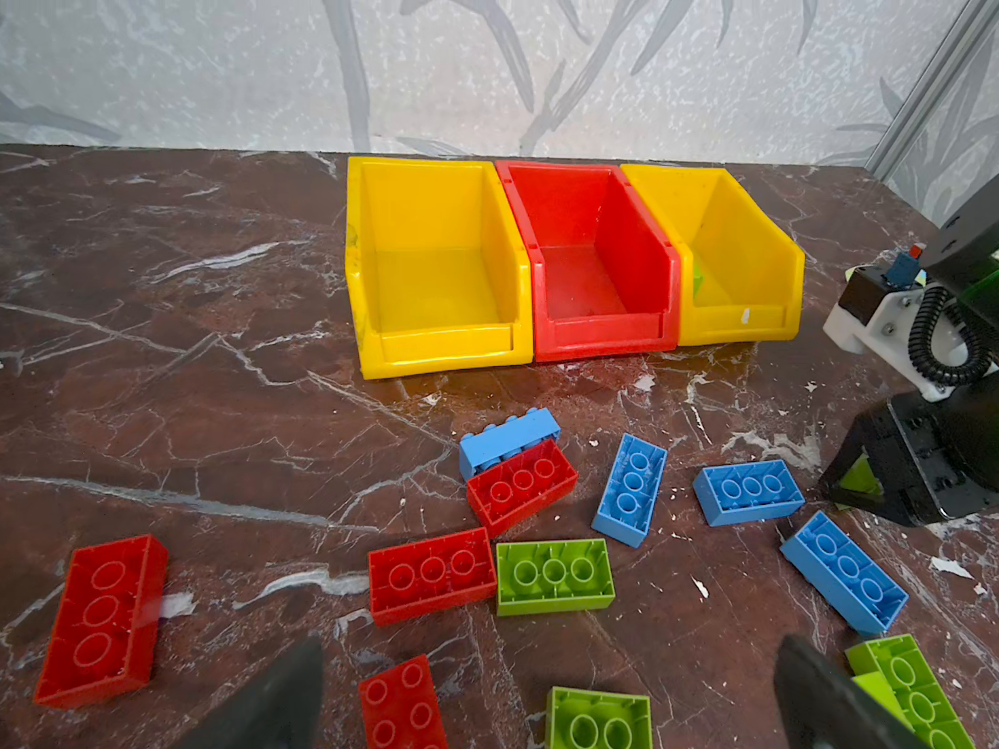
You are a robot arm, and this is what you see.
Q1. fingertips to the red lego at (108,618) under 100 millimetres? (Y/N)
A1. N

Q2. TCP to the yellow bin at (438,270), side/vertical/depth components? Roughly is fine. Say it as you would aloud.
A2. Ninety-six millimetres left / two millimetres up / three hundred seventy-three millimetres forward

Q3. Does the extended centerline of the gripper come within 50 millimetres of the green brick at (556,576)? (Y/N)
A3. N

